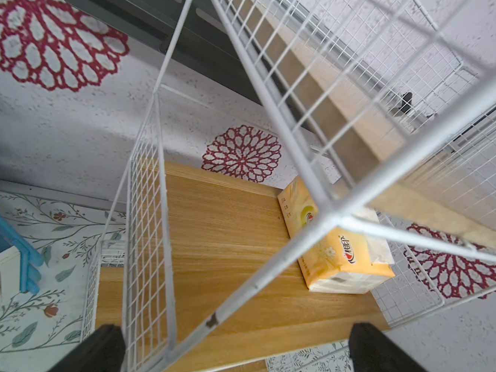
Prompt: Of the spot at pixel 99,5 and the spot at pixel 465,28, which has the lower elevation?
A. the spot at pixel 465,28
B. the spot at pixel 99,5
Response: B

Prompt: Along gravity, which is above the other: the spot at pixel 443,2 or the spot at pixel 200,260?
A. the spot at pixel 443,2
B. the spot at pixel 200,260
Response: A

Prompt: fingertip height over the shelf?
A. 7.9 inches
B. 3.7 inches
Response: B

